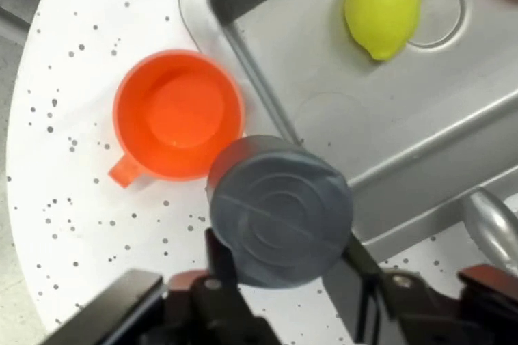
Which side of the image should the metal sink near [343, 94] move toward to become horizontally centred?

Left.

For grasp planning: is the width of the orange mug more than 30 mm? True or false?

True.

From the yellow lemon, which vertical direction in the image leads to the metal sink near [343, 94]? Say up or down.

Down.

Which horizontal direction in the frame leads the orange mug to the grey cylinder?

Right.

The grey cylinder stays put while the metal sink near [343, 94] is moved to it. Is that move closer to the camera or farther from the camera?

Closer.

